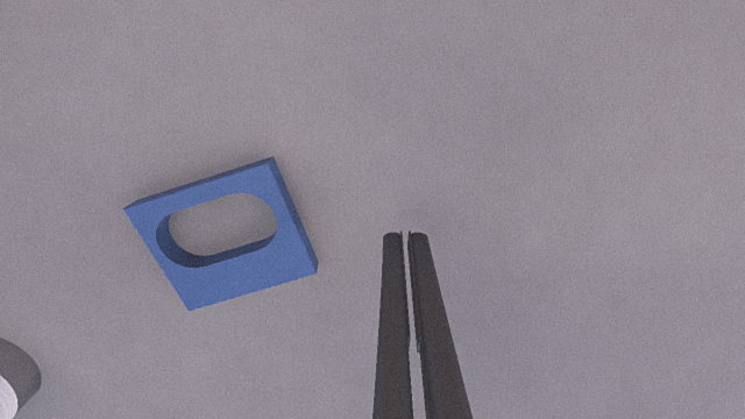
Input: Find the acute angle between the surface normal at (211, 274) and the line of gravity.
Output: 0 deg.
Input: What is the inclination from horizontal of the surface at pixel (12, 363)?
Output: 90 deg.
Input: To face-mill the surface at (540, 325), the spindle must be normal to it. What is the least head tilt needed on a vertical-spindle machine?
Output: 0 deg.
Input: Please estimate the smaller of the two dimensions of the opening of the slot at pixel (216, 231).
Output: 3 centimeters.
